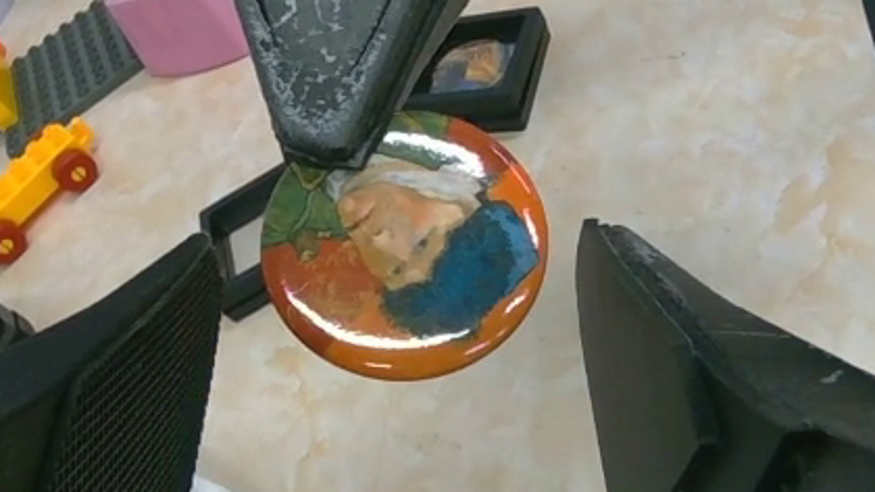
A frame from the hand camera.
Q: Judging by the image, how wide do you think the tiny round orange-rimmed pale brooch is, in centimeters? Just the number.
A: 4.2
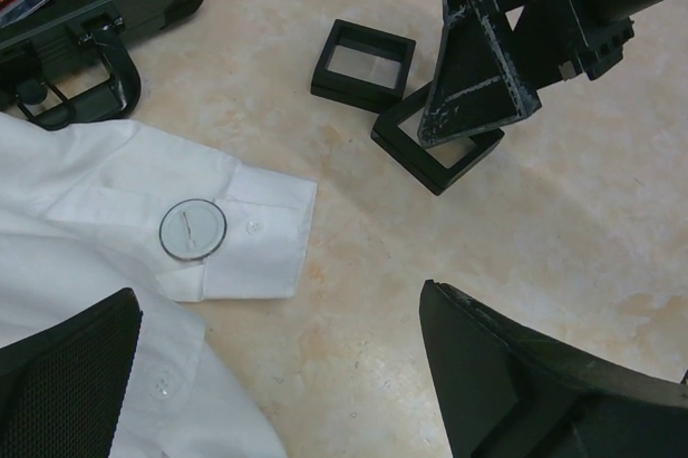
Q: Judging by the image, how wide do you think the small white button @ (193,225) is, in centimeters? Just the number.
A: 4.2
